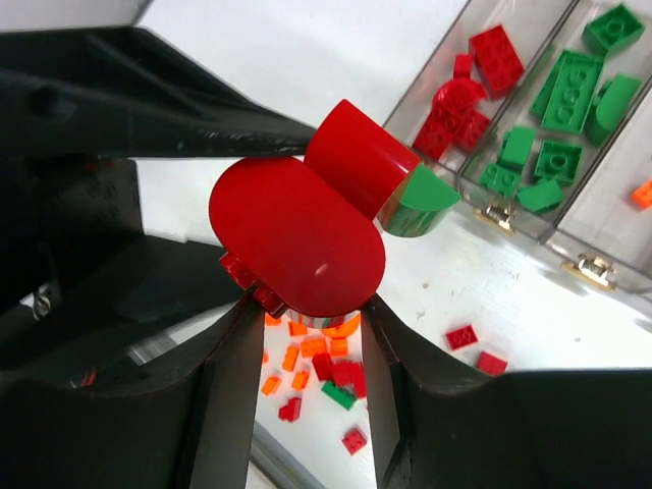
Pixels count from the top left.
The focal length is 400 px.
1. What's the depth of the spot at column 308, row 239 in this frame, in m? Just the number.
0.130
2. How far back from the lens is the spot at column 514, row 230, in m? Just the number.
0.322
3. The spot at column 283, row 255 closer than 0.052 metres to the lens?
no
